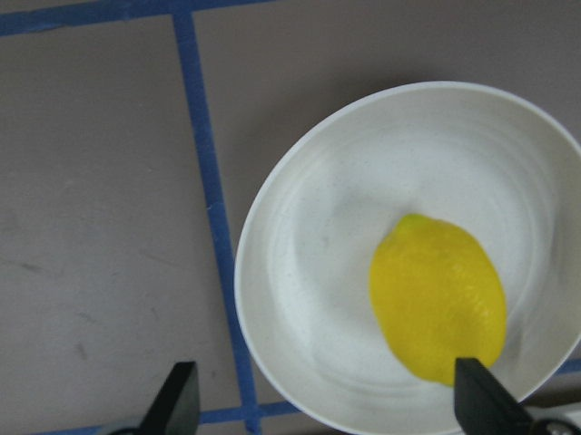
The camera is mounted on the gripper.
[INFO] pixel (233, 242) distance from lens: 0.237 m
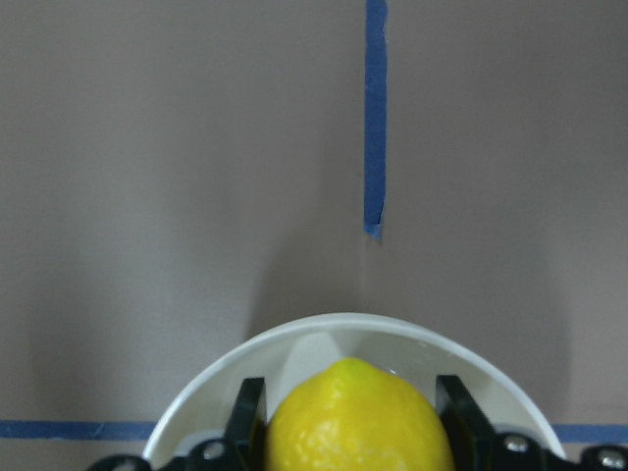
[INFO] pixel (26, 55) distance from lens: 0.212 m
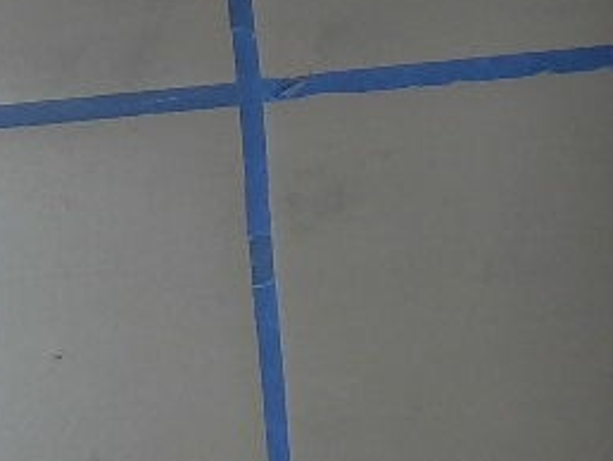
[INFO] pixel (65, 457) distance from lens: 0.494 m
